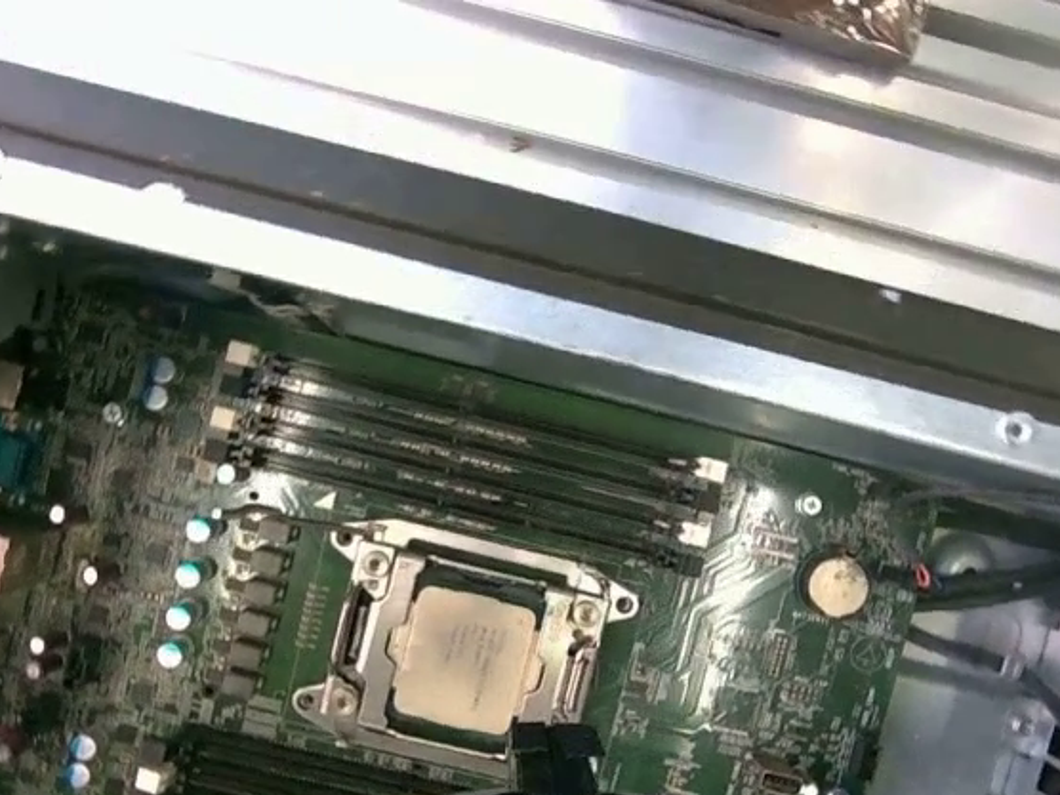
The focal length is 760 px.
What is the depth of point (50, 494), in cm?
24.8
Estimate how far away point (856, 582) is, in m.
0.249
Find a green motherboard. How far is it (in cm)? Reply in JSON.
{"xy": [206, 448], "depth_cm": 23.0}
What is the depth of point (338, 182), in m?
0.096
